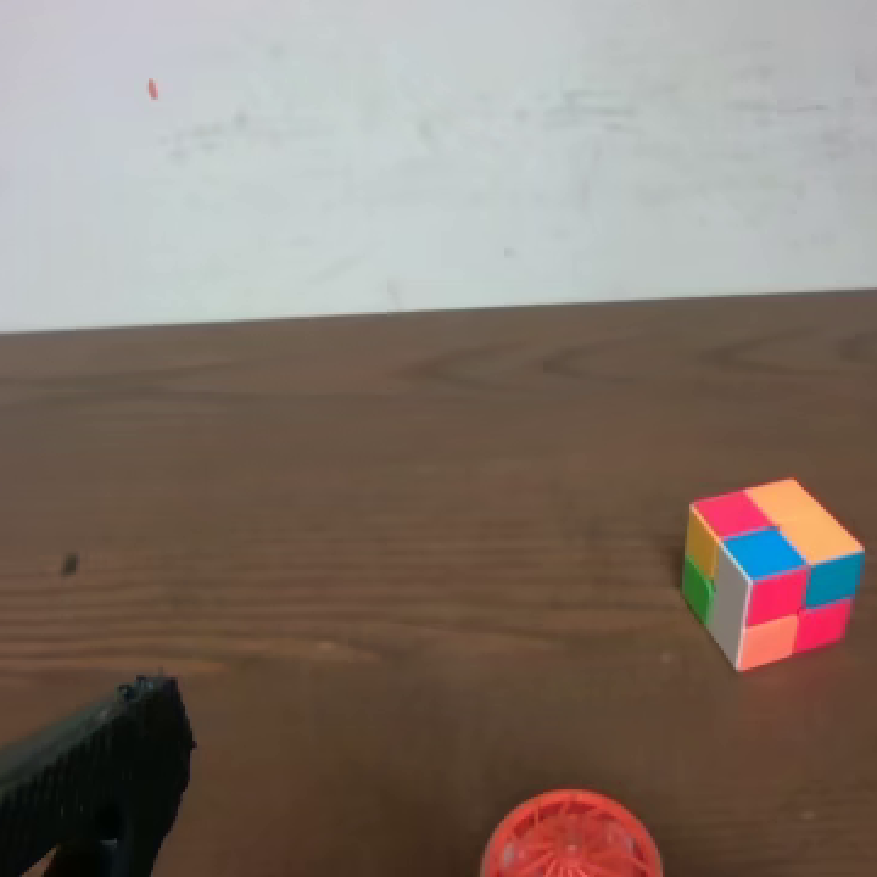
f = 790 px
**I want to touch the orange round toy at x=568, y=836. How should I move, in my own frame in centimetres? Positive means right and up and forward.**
[+0.6, -13.2, +8.4]

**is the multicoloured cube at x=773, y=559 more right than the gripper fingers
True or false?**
true

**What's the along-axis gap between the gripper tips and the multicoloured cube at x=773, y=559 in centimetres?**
17.2

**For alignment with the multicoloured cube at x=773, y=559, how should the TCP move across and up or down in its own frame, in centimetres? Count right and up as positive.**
[+8.3, -9.5]

